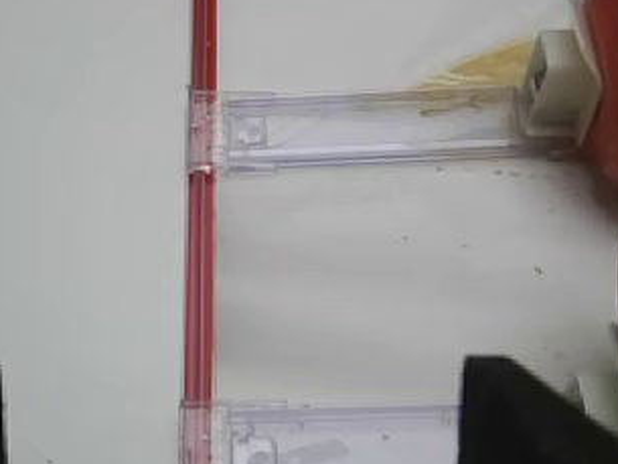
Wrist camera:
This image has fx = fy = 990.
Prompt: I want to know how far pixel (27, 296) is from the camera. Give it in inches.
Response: 14.4 inches

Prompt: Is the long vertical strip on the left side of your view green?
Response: No, the long vertical strip is red.

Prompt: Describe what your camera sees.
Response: You see a pale whitish surface with a red strip running vertically down the left side and clear plastic pieces extending to the right from it. A beige block and something red are at the upper right, near a yellowish-brown stain and some small dark specks. A blurry dark shape is at the lower right.

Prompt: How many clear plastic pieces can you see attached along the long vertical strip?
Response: There are two clear plastic pieces attached along it.

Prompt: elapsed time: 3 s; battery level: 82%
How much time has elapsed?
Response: 3 s

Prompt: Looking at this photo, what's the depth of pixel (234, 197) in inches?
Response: 15.3 inches

